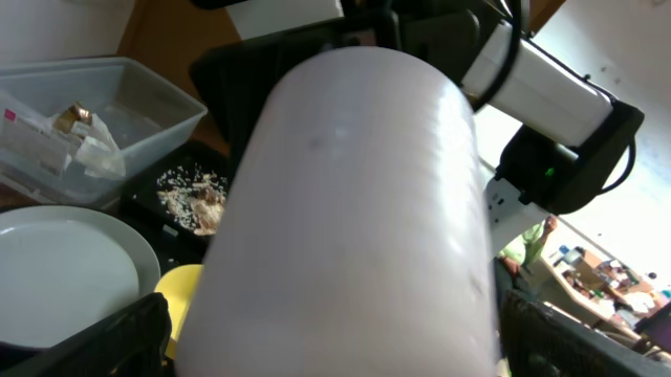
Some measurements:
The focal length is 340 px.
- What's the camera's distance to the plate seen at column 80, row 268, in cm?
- around 39.1 cm
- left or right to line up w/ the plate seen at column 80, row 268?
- left
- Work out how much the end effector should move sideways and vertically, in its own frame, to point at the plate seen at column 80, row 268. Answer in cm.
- left by 29.7 cm; down by 18.2 cm
